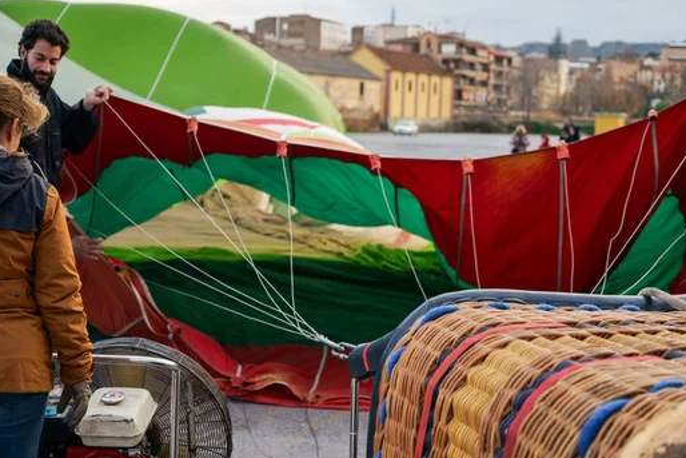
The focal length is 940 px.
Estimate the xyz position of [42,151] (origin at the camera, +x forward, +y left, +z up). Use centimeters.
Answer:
(458, 146, 38)

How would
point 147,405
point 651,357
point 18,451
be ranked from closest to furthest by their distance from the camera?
point 651,357 → point 18,451 → point 147,405

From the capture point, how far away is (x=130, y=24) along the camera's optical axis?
9206 millimetres

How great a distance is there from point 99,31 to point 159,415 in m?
6.26

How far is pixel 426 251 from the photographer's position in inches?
236

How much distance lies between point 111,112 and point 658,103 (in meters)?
69.5

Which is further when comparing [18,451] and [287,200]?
[287,200]

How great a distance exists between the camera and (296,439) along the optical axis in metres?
5.06

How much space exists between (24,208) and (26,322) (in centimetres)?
34

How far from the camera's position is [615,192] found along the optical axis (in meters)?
5.44

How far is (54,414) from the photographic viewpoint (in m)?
3.26

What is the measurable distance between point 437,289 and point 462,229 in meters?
0.64

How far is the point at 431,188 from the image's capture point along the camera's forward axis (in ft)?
17.7

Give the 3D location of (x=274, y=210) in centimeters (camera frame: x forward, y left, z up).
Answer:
(683, 50, 13)

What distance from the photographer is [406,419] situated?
2.01 meters

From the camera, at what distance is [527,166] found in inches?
210

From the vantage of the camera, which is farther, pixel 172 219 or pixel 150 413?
pixel 172 219

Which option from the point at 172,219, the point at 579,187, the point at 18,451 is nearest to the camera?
the point at 18,451

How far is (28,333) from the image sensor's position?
280cm

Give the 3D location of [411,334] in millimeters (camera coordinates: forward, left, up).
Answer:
(2151, -157, -240)

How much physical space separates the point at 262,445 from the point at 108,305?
1.44 metres

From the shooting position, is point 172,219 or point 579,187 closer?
point 579,187

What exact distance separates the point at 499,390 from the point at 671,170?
420cm
